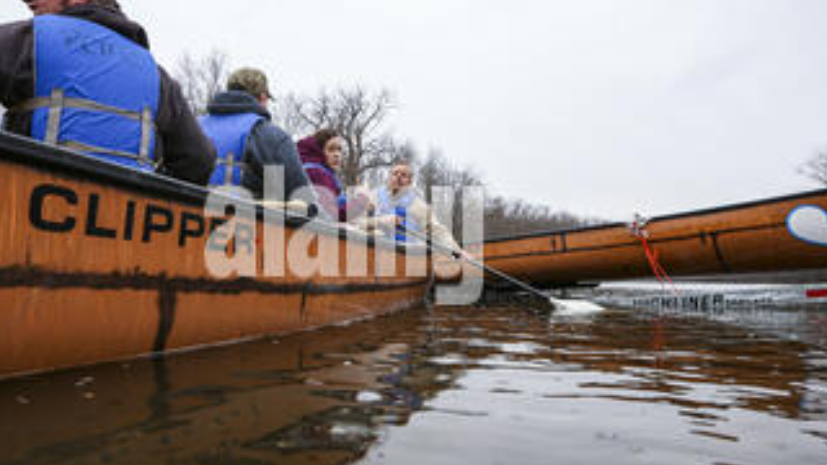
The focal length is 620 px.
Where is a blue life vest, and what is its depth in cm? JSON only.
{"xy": [94, 91], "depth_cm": 143.0}
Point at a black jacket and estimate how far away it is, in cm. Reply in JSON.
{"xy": [16, 83], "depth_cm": 137.8}
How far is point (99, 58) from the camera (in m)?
1.44
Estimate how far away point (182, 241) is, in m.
1.46
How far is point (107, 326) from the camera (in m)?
1.30
